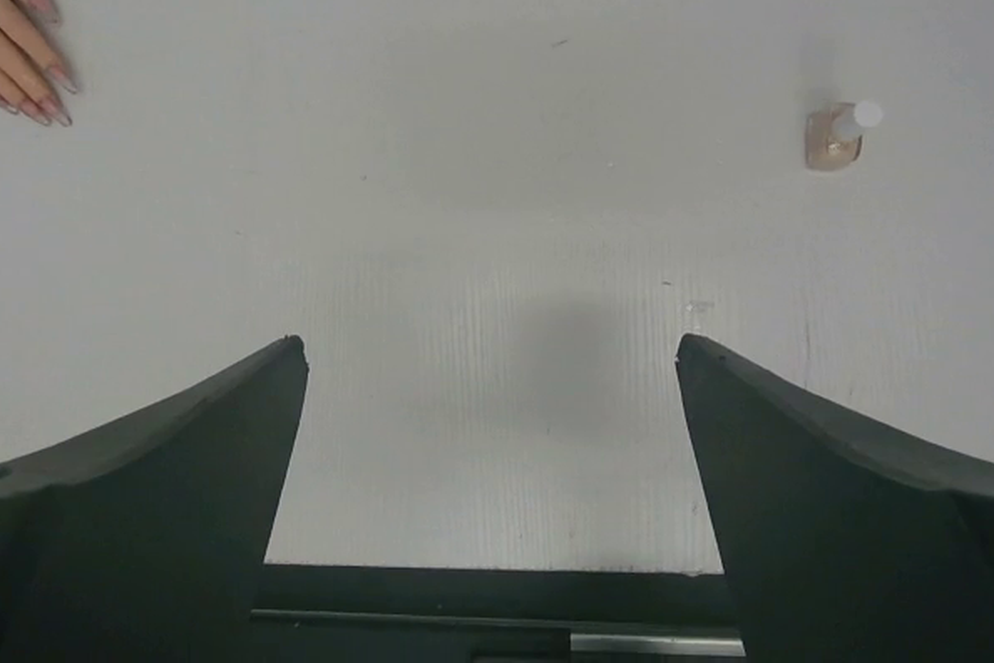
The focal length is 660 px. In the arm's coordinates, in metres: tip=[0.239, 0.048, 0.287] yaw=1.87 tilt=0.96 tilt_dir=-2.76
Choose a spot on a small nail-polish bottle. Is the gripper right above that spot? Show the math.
Small nail-polish bottle: pixel (835, 141)
Where the gripper would land: (544, 328)
Error right in the image ≈ 0.175 m
Error up in the image ≈ 0.111 m
Image right, in the arm's axes = (cos(yaw), sin(yaw)) = (cos(1.87), sin(1.87)) = (-0.295, 0.956)
Image up, in the arm's axes = (-sin(yaw), cos(yaw)) = (-0.956, -0.295)
Move = error right × image right + error up × image up = 0.175 × (-0.295, 0.956) + 0.111 × (-0.956, -0.295) = (-0.158, 0.135) m
Target = tip + move = (0.239, 0.048) + (-0.158, 0.135) = (0.081, 0.183) m
Length of the move = √((-0.158)² + 0.135²) = 0.208 m
Lined up (within 0.02 m)? 0.208 ≥ 0.02, so no
